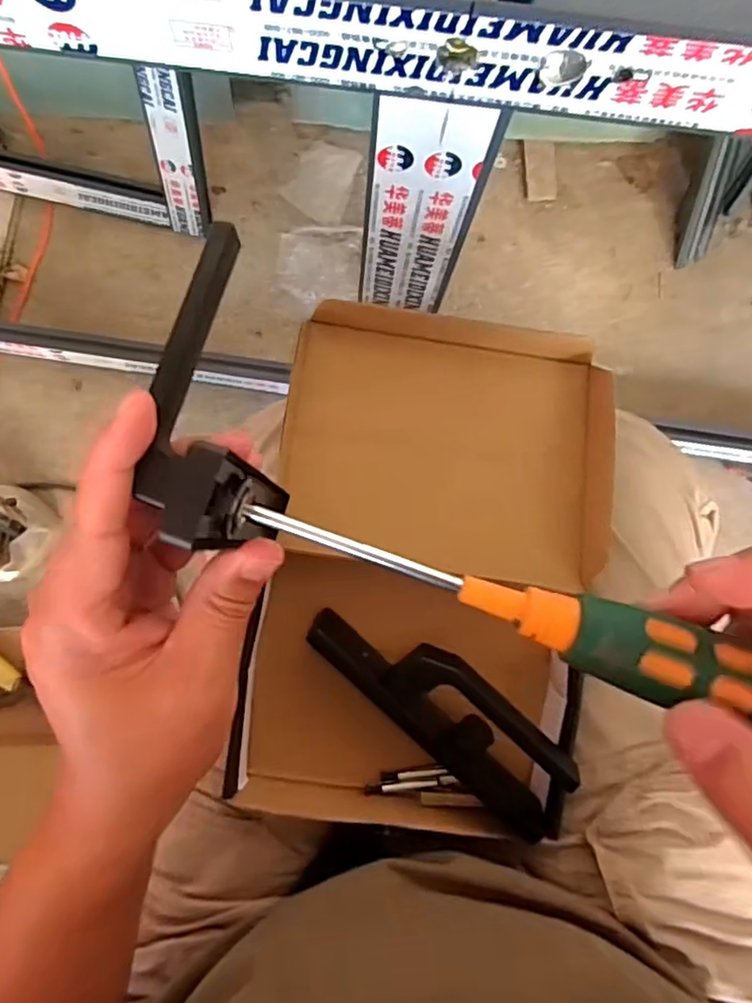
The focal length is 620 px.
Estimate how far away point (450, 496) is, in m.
0.355
